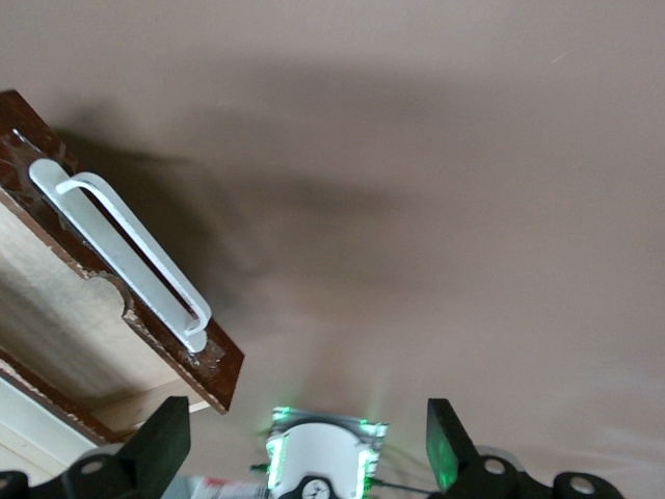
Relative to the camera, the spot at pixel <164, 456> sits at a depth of 12.4 centimeters.
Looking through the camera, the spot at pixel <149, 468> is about 11.4 centimeters away.
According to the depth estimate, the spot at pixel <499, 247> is 48.5 centimeters from the camera.
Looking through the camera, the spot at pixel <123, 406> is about 46.8 centimeters away.
